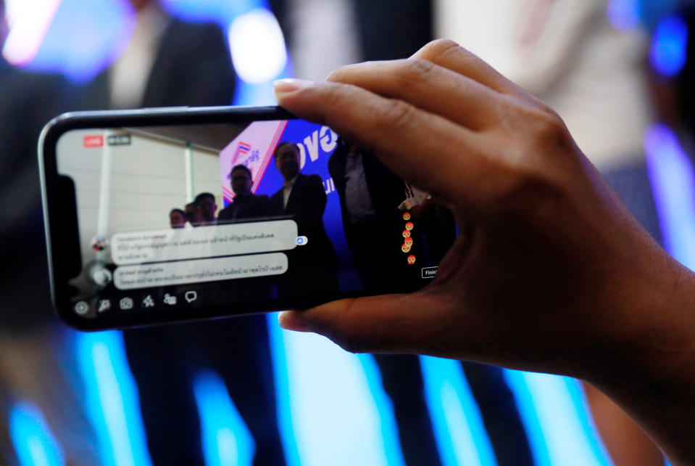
For point (524,120) and the smartphone, which is farther from the camera? Reply in plain English.
Answer: That would be the smartphone.
How far is the smartphone seen at (222,218) from point (138,287)? Reply in plain English.
Answer: Around 3.5 cm.
Need the closer of point (138,287) and point (527,194) to the camera. Reply in plain English.
Answer: The nearer one is point (527,194).
Check: point (435,233) nearer than 10 cm to camera? Reply YES or NO.
Answer: NO
